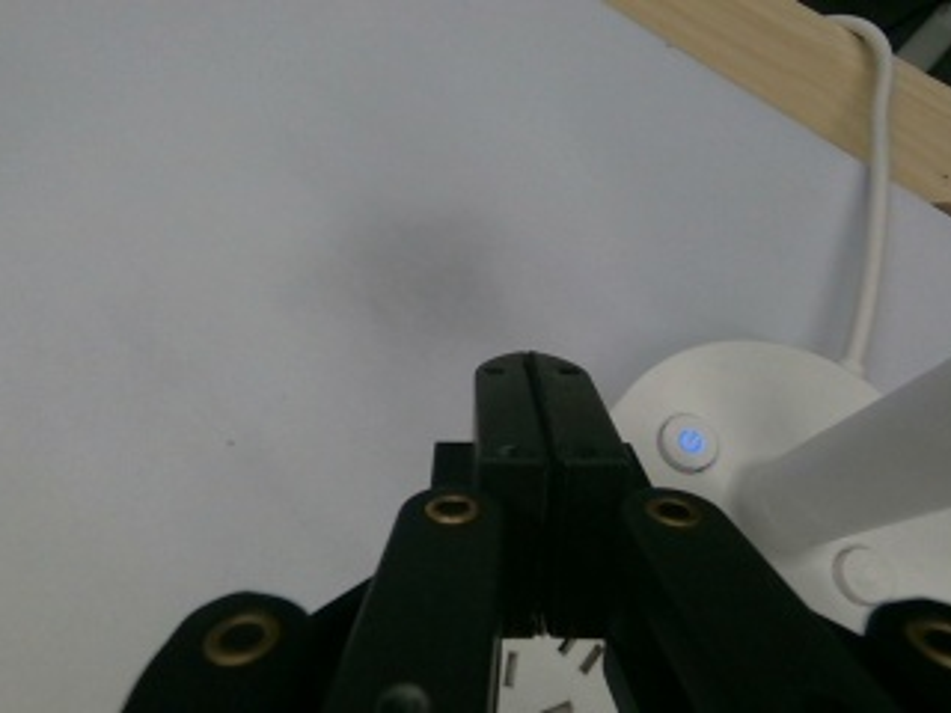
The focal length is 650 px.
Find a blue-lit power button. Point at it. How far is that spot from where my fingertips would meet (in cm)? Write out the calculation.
Where the fingertips would meet: pixel (510, 393), depth ≈ 11.2 cm
Blue-lit power button: pixel (685, 438), depth ≈ 17.6 cm
Forward = object depth - fingertip depth = 17.6 - 11.2 = 6.4 cm
Right of the fingertips ≈ 5.3 cm
Down from the fingertips ≈ 1.6 cm
Total distance = √(forward² + right² + down²) = √(6.4² + 5.3² + 1.6²) = 8.5 cm
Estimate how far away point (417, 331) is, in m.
0.223
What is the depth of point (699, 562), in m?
0.062
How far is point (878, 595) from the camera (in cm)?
16.0
